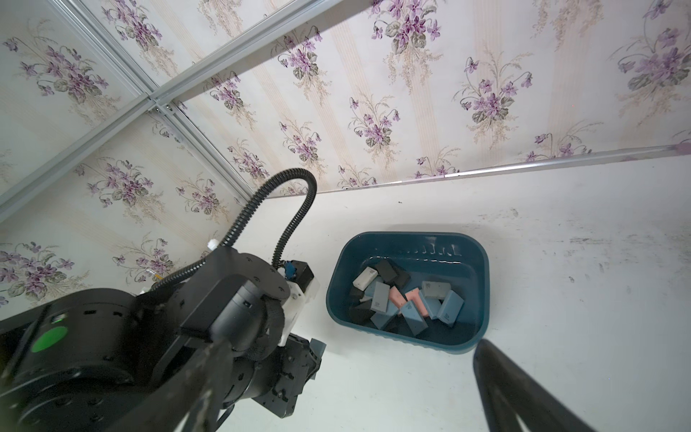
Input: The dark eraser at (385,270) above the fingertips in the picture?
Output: Yes.
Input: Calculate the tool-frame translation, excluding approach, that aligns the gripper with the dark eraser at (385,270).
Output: The alignment correction needed for the dark eraser at (385,270) in gripper coordinates is 0.07 metres to the right and 0.20 metres down.
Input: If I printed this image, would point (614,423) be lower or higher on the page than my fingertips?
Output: Point (614,423) is lower in the image.
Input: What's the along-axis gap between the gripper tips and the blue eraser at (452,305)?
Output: 0.21 metres from the fingertips.
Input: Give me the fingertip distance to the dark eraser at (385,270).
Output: Estimated at 0.36 metres.
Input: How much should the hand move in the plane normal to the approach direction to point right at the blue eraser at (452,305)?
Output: To line the gripper up with the blue eraser at (452,305) in its own frame, it should move 0.16 metres to the right and 0.19 metres down.
